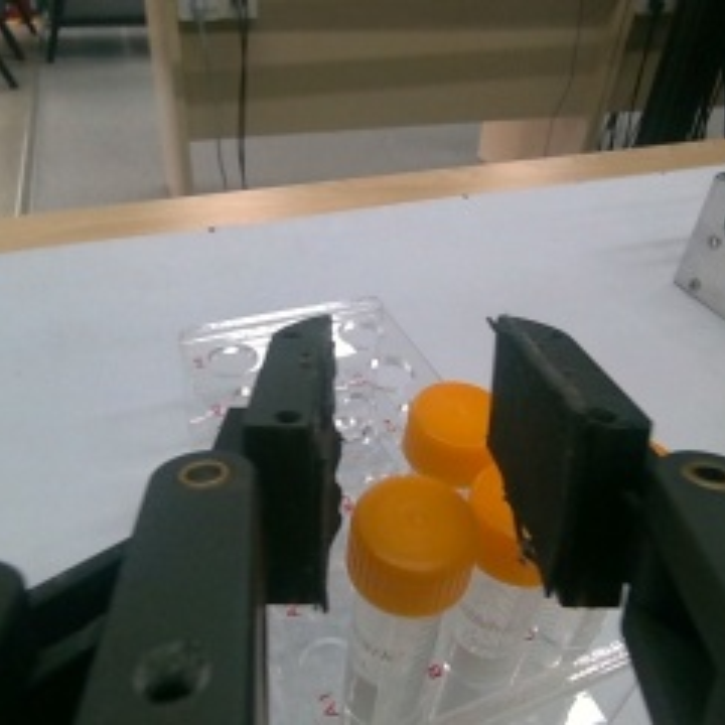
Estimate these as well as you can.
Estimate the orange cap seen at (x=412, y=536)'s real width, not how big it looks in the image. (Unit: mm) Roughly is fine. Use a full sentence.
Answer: Width-wise, the orange cap seen at (x=412, y=536) comes in at 18 millimeters.
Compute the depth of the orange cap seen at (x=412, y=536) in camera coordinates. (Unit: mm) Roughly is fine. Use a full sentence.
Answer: The orange cap seen at (x=412, y=536) appears at a camera distance of 92 millimeters.
